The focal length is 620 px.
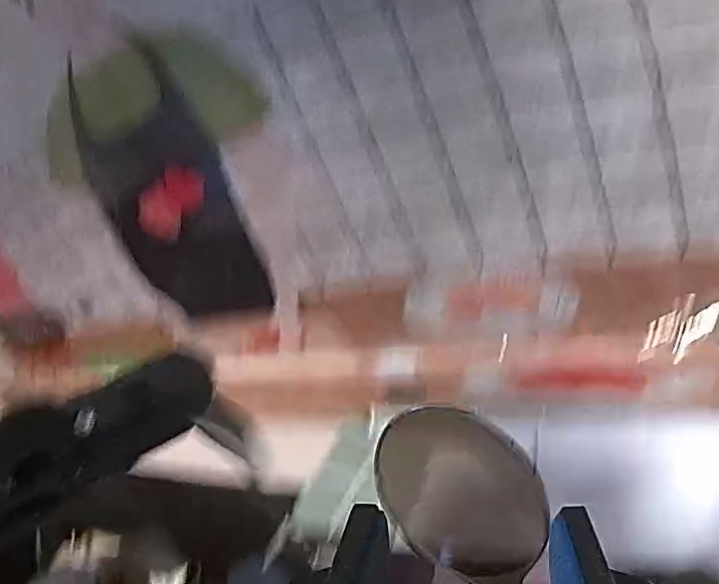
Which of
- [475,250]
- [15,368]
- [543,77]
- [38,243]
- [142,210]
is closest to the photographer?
[543,77]

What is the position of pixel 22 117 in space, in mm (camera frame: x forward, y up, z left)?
(495, 166, 314)

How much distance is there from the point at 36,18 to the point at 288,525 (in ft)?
1.454

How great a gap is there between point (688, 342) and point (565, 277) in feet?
0.270

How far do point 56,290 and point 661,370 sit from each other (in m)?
0.601

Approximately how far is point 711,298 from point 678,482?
10.9 cm

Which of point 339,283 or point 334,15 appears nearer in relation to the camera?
point 334,15

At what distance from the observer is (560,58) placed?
27.8 centimetres

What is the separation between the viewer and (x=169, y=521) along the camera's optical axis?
481mm

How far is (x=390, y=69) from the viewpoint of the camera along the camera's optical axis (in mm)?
325

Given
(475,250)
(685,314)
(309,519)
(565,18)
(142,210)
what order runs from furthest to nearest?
1. (142,210)
2. (309,519)
3. (475,250)
4. (685,314)
5. (565,18)

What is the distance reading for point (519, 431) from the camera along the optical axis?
399mm

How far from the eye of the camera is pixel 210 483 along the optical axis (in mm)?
501

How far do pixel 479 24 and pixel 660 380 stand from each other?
0.230m

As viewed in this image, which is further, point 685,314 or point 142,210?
point 142,210

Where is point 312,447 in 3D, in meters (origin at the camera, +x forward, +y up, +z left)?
(0.488, -0.124, 0.040)

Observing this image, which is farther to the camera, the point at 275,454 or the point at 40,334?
the point at 40,334

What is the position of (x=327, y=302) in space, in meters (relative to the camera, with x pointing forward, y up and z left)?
(0.449, -0.007, 0.023)

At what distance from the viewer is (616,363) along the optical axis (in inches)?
13.80

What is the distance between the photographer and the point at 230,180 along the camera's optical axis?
425 millimetres

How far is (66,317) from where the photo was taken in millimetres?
659

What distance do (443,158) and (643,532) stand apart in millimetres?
237

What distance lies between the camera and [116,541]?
48.5cm
